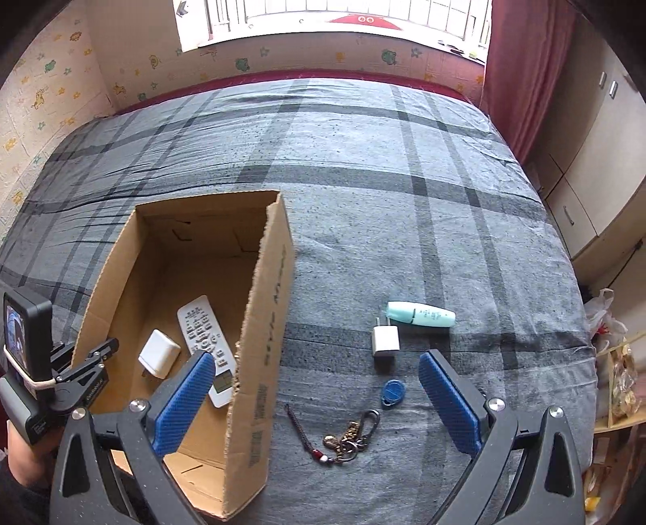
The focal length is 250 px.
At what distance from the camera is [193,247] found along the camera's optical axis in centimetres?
33.5

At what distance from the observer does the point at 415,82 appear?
812 mm

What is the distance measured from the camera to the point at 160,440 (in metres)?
0.057

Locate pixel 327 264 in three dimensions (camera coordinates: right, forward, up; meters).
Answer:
(0.012, 0.336, 0.022)

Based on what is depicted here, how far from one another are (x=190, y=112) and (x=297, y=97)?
0.363 meters

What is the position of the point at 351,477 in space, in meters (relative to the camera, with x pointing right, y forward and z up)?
(0.036, 0.208, -0.215)

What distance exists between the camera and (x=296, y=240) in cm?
35.3

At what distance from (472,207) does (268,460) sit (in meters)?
0.511

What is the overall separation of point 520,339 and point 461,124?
627 mm

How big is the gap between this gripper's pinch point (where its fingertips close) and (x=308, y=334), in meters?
0.164

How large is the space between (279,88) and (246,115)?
187mm

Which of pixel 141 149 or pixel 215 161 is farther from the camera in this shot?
pixel 141 149

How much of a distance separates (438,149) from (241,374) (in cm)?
59.7

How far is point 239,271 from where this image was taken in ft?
1.092

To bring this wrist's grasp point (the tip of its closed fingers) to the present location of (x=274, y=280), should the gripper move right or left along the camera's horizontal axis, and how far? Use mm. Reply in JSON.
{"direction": "left", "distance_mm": 43}

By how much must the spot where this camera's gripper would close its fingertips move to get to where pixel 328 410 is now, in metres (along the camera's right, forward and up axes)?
(0.010, 0.120, -0.106)

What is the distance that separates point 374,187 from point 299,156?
168 mm

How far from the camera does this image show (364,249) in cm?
34.6

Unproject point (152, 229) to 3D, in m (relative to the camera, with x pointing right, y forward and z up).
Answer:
(-0.240, 0.297, 0.073)

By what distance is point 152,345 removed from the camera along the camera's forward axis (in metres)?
0.257

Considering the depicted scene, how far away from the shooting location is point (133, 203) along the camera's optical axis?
43.0 centimetres

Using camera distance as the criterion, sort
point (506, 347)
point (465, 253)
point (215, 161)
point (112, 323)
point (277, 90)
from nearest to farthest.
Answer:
point (112, 323) → point (506, 347) → point (465, 253) → point (215, 161) → point (277, 90)

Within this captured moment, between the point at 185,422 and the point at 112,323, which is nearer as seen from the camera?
the point at 185,422

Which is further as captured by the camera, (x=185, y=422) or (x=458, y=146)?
(x=458, y=146)

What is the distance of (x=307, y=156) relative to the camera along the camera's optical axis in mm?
455

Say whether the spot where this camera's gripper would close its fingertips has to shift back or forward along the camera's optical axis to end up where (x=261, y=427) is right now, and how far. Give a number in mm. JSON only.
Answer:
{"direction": "forward", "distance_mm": 66}

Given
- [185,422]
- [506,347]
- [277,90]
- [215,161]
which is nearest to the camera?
[185,422]
